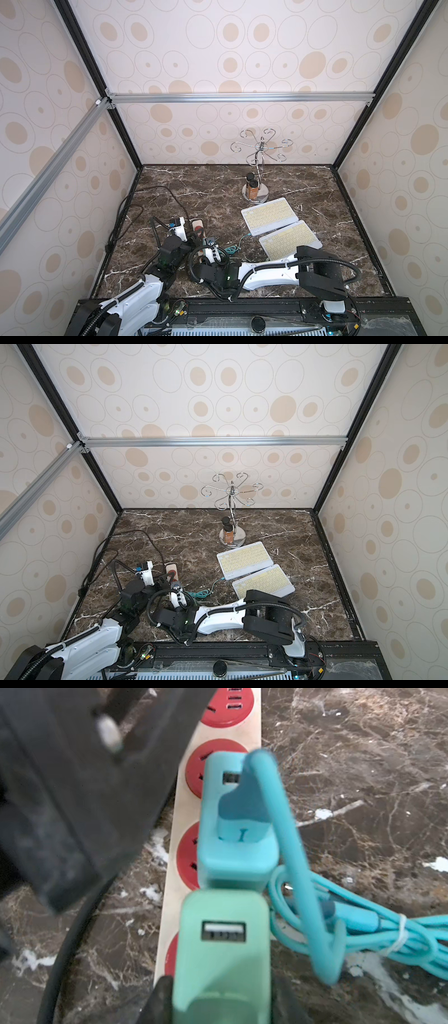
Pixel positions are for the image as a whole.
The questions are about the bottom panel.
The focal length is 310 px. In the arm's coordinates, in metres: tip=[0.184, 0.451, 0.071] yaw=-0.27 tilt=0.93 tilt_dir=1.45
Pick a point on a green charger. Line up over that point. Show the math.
Green charger: at (223, 952)
Where the gripper would land: (222, 991)
Error right in the picture ≈ 0.004 m
Error up in the picture ≈ 0.009 m
Picture right, in the arm's axes = (cos(yaw), sin(yaw)) = (cos(-0.27), sin(-0.27)) = (0.964, -0.267)
Picture up, in the arm's axes = (-sin(yaw), cos(yaw)) = (0.267, 0.964)
Move = error right · picture right + error up · picture up = 0.004 · (0.964, -0.267) + 0.009 · (0.267, 0.964) = (0.006, 0.008) m
New position = tip + move = (0.184, 0.451) + (0.006, 0.008) = (0.190, 0.459) m
Distance to move = √(0.006² + 0.008²) = 0.010 m
Lined up before moving (within 0.02 m)? 0.010 < 0.02, so yes
